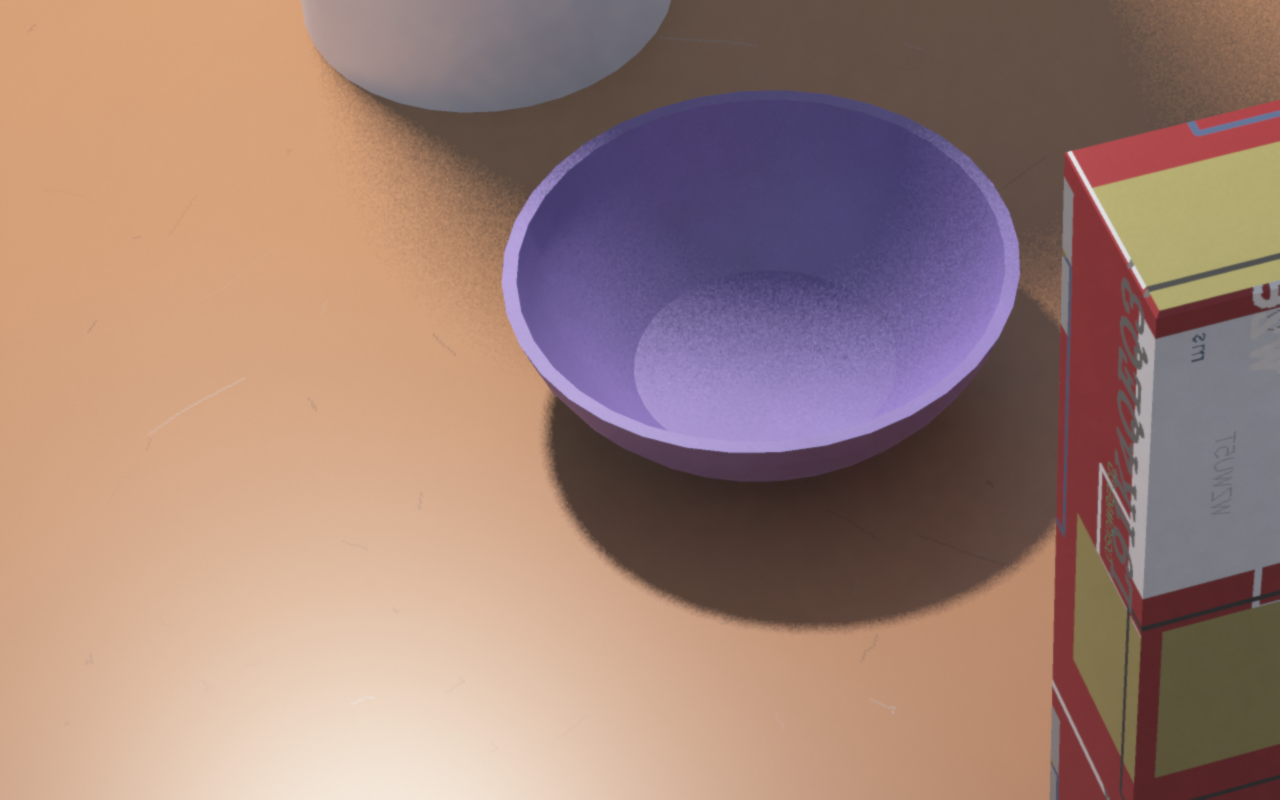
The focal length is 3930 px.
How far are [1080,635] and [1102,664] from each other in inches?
0.43

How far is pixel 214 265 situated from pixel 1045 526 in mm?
197

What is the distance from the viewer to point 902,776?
75.6cm

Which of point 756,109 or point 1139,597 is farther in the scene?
point 756,109

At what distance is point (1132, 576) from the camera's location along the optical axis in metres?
0.624

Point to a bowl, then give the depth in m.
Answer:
(761, 282), 0.846 m

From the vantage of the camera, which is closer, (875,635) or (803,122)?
(875,635)

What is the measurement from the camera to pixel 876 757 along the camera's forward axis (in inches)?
29.91

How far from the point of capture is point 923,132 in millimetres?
833

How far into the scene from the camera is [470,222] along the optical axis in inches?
34.27

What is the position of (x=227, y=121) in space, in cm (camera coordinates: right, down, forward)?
(-9.4, -6.4, 89.9)

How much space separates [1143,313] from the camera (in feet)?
1.909

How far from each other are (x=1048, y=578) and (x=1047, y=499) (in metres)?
0.021

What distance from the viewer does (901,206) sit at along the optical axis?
2.753ft

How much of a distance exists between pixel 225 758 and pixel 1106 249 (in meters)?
0.250

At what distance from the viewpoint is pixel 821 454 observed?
2.544 ft

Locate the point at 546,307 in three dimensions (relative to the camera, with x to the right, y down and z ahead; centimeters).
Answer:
(-2.0, -1.9, 82.0)

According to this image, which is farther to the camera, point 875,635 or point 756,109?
point 756,109
